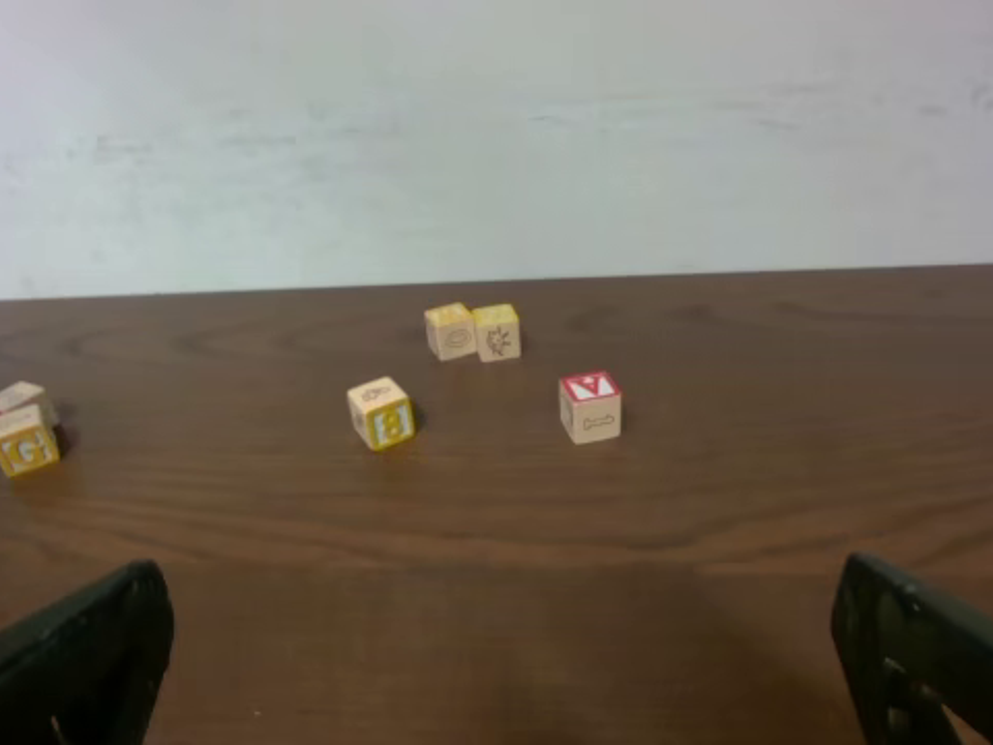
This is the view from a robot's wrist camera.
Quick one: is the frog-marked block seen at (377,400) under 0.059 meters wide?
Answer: yep
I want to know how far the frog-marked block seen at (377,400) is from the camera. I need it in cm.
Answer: 39.7 centimeters
